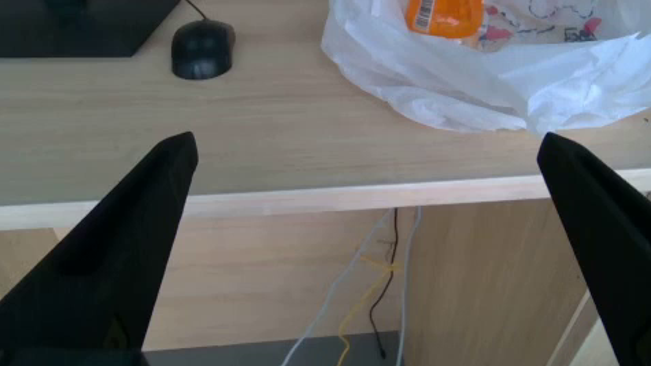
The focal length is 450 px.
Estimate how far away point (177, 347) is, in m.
1.147
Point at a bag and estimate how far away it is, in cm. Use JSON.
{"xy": [583, 59], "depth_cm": 21.5}
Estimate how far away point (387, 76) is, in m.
0.330
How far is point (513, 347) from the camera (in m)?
0.535
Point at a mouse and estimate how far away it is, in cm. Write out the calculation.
Pixel: (203, 44)
Edges: (172, 50), (232, 50)
Span in pixels = 232 − 172 = 60 px
True span ≈ 5.0 cm
Distance = focal length × true span / span in pixels = 450 × 5.0 / 60 = 37.5 cm
